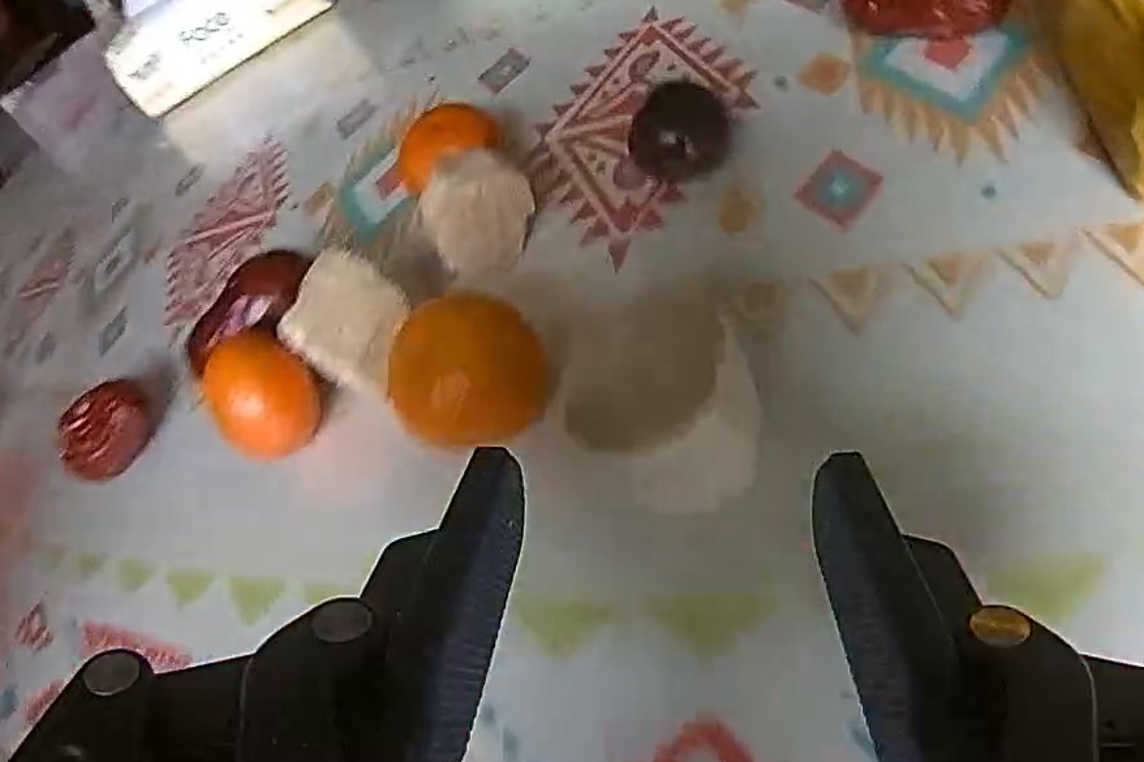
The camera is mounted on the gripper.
Trading the positions of the pale chunk at pixel [478, 214] and the dark plum at pixel [676, 128], which of them, the dark plum at pixel [676, 128] or the pale chunk at pixel [478, 214], moves to the left? the dark plum
Which direction, right or left from the camera's perspective, does the pale chunk at pixel [478, 214] travel if someone pushes it directly away from the dark plum at pixel [676, 128]? left
